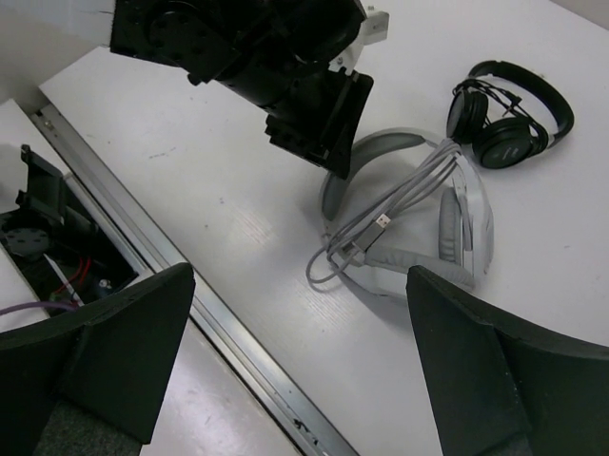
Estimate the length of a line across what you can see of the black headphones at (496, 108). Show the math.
Real size ~ 13.4 cm
Edge pixels: (463, 81), (545, 149)
Size in the image = sqrt((545 - 463)**2 + (149 - 81)**2) = 107 px
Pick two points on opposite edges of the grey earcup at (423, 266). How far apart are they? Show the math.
Real size ~ 11.1 cm
Edge pixels: (366, 253), (474, 279)
Size in the image = sqrt((474 - 366)**2 + (279 - 253)**2) = 111 px
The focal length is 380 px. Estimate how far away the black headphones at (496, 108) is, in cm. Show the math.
Distance = focal length * real size / size in the image = 380 * 13.4 / 107 = 47.6 cm
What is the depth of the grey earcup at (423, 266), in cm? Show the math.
Distance = focal length * real size / size in the image = 380 * 11.1 / 111 = 38.0 cm
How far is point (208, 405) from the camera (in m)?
0.405
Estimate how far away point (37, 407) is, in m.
0.067
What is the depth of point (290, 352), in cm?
42.5
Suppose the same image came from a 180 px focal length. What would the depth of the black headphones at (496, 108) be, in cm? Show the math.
Distance = focal length * real size / size in the image = 180 * 13.4 / 107 = 22.5 cm
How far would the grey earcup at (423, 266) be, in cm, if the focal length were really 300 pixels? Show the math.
Distance = focal length * real size / size in the image = 300 * 11.1 / 111 = 30.0 cm
